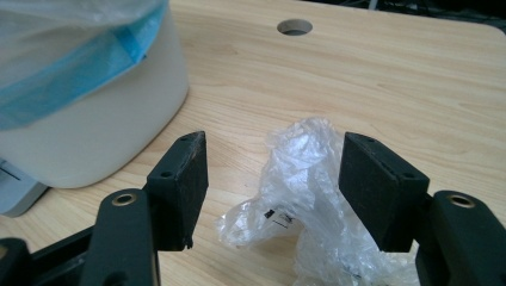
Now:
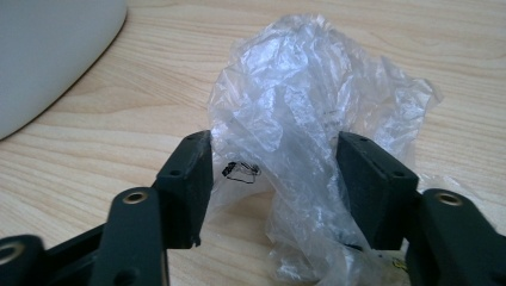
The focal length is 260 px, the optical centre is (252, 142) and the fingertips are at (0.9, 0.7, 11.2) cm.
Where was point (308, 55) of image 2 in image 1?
[327, 148]
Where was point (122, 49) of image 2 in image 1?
[185, 118]
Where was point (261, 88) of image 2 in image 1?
[299, 167]
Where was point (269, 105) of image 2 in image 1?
[305, 179]
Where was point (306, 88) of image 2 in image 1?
[327, 170]
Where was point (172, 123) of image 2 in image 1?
[226, 181]
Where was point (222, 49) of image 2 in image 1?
[262, 126]
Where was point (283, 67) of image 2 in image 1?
[312, 154]
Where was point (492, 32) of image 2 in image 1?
[456, 133]
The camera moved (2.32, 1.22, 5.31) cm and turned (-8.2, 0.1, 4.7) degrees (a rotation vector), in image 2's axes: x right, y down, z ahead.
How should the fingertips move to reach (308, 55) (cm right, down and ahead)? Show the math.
In image 1: (327, 148)
Lens distortion: small
Without the rotation = (327, 148) rotated by (8.2, -0.1, -4.7) degrees = (326, 104)
Disparity in y = 104 - 55 = 49 px
Pixels from centre = 104 - 142 = -38 px
Depth = (focal length × move down - pixels from centre × move ahead) / disparity = (260 × 1.22 - (-38) × 5.31) / 49 = (317.2 - (-201.78)) / 49 = 518.98 / 49 = 10.6 cm
Right of the camera = (x - centre x) × depth / focal length = (308 - 252) × 10.6 / 260 = 2.3 cm
Down from the camera = (y - centre y) × depth / focal length = (55 - 142) × 10.6 / 260 = -3.5 cm
From the fingertips = (right, down, depth) - fingertips = (2.3, -3.5, 10.6) - (0.9, 0.7, 11.2) = (1.4, -4.2, -0.6) cm
Is that point where the fingertips would close? no
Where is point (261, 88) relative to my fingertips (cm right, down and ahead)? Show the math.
In image 1: (299, 167)
Lens distortion: small
Without the rotation = (299, 167) rotated by (8.2, -0.1, -4.7) degrees = (299, 126)
Disparity in x = 299 - 261 = 38 px
Pixels from centre = 299 - 252 = 47 px
Depth = (focal length × move right - pixels from centre × move ahead) / disparity = (260 × 2.32 - 47 × 5.31) / 38 = (603.2 - 249.57) / 38 = 353.63 / 38 = 9.3 cm
Right of the camera = (x - centre x) × depth / focal length = (261 - 252) × 9.3 / 260 = 0.3 cm
Down from the camera = (y - centre y) × depth / focal length = (88 - 142) × 9.3 / 260 = -1.9 cm
From the fingertips = (right, down, depth) - fingertips = (0.3, -1.9, 9.3) - (0.9, 0.7, 11.2) = (-0.6, -2.6, -1.9) cm
Is that point where the fingertips would close? no
